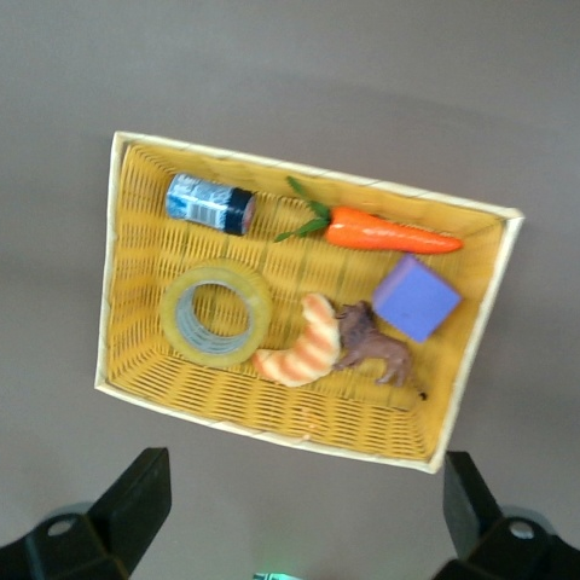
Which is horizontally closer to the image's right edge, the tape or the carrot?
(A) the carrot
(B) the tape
A
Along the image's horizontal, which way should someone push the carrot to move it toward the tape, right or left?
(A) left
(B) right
A
